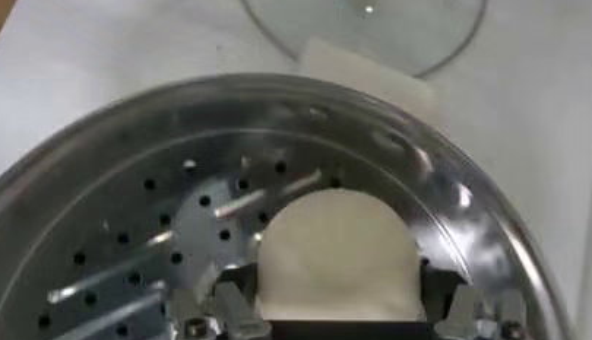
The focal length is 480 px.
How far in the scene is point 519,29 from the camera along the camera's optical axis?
0.514 meters

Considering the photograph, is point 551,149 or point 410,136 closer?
point 410,136

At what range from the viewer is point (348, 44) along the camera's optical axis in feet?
1.568

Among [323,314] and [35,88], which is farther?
[35,88]

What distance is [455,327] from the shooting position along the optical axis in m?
0.153

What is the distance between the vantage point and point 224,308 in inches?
6.56

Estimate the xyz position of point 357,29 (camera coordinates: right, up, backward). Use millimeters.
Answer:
(63, 143, -483)

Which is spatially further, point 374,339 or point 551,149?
point 551,149

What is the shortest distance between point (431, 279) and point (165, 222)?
0.151 meters

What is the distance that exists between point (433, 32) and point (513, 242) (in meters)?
0.322

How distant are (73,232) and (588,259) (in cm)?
46.8

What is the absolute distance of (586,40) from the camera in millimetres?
525

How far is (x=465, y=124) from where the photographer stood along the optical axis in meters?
0.482

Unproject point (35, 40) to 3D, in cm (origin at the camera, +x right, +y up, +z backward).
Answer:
(-23.5, 11.8, -43.9)

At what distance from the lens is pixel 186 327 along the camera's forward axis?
5.91 inches

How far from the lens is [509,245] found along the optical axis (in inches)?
9.10

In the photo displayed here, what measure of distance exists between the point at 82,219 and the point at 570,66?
1.674 feet

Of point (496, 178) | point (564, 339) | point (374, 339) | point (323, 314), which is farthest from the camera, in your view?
point (496, 178)

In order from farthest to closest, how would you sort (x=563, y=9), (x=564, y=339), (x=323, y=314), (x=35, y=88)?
(x=563, y=9) > (x=35, y=88) > (x=564, y=339) > (x=323, y=314)

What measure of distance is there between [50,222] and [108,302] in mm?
53

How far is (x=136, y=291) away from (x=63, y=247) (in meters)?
0.046

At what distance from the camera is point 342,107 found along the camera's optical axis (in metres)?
0.240

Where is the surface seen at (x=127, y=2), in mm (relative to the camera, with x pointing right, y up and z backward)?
(-159, 160, -458)
